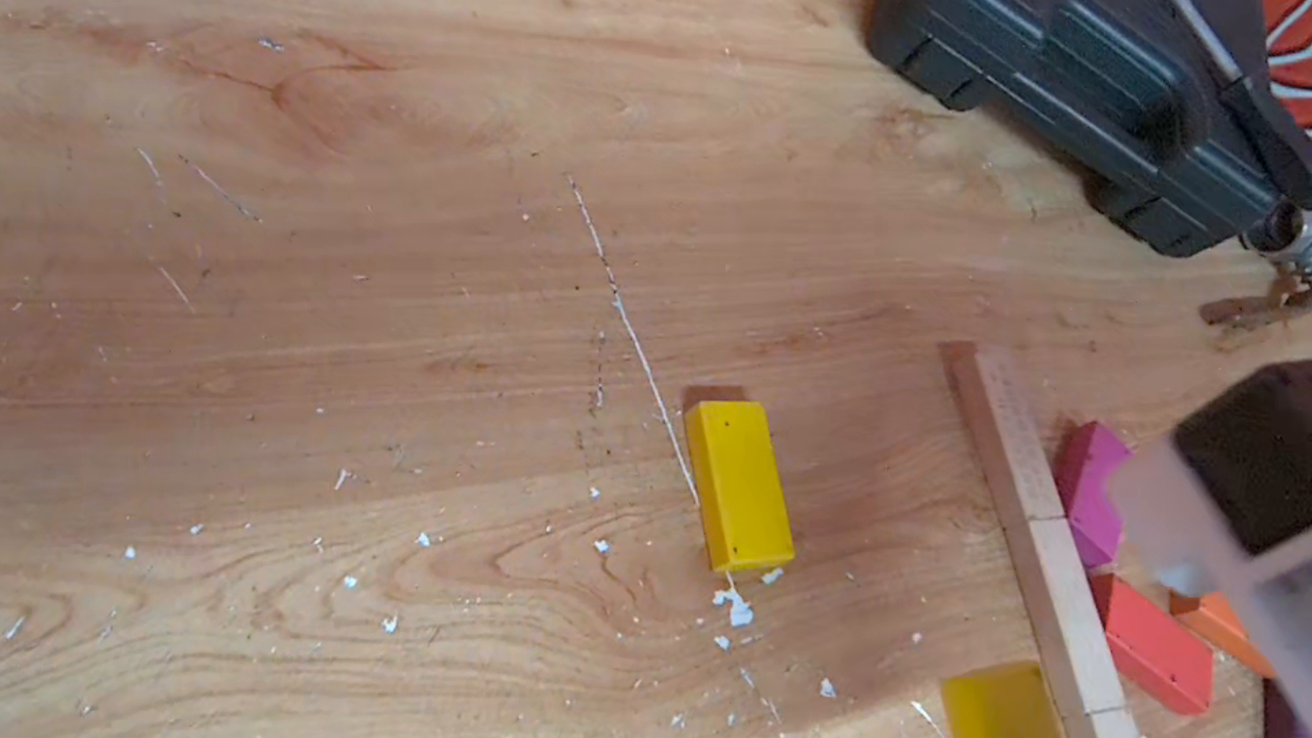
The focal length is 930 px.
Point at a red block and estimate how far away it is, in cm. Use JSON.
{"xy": [1166, 658], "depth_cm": 40.5}
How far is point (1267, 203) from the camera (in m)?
0.488
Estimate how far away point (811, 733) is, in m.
0.339
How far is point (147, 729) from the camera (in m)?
0.256
